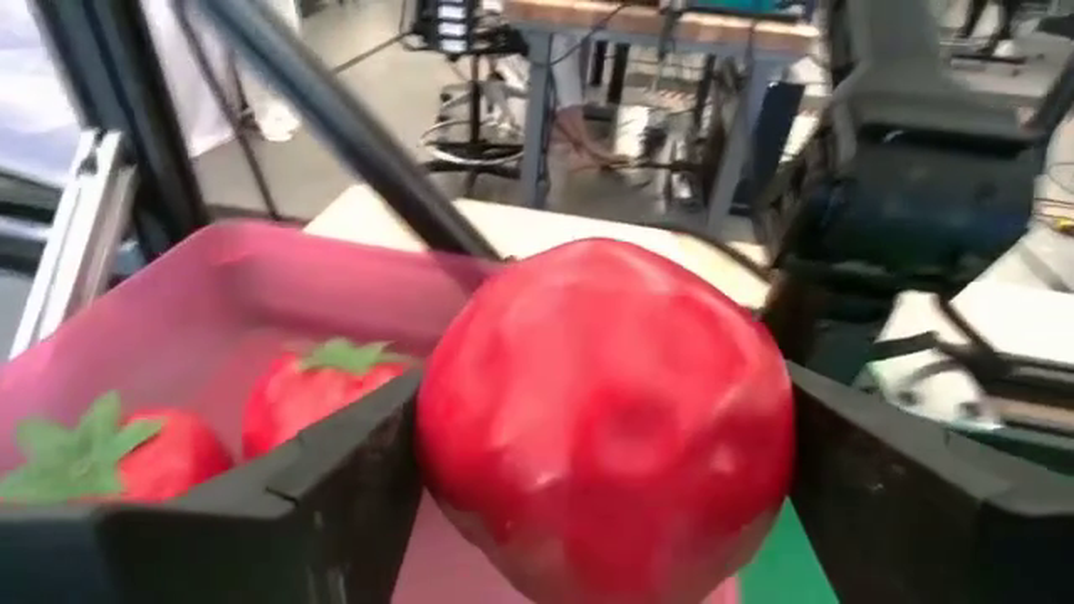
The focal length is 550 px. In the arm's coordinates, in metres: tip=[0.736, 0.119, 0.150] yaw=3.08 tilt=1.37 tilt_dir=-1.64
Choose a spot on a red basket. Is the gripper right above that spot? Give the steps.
Red basket: at (203, 286)
Going straight down, the gripper lands at: (589, 397)
Error right in the image ≈ -0.174 m
Error up in the image ≈ 0.153 m
Image right, in the arm's axes = (cos(yaw), sin(yaw)) = (cos(3.08), sin(3.08)) = (-0.998, 0.062)
Image up, in the arm's axes = (-sin(yaw), cos(yaw)) = (-0.062, -0.998)
Move = error right × image right + error up × image up = -0.174 × (-0.998, 0.062) + 0.153 × (-0.062, -0.998) = (0.164, -0.163) m
New position = tip + move = (0.736, 0.119) + (0.164, -0.163) = (0.900, -0.044) m
Length of the move = √(0.164² + (-0.163)²) = 0.231 m
Lined up (within 0.02 m)? 0.231 ≥ 0.02, so no
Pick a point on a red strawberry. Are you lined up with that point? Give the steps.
Red strawberry: at (604, 421)
Going straight down, the gripper lands at: (589, 397)
Error right in the image ≈ -0.003 m
Error up in the image ≈ -0.029 m
Image right, in the arm's axes = (cos(yaw), sin(yaw)) = (cos(3.08), sin(3.08)) = (-0.998, 0.062)
Image up, in the arm's axes = (-sin(yaw), cos(yaw)) = (-0.062, -0.998)
Move = error right × image right + error up × image up = -0.003 × (-0.998, 0.062) + (-0.029) × (-0.062, -0.998) = (0.005, 0.029) m
New position = tip + move = (0.736, 0.119) + (0.005, 0.029) = (0.741, 0.148) m
Length of the move = √(0.005² + 0.029²) = 0.029 m
Lined up (within 0.02 m)? 0.029 ≥ 0.02, so no
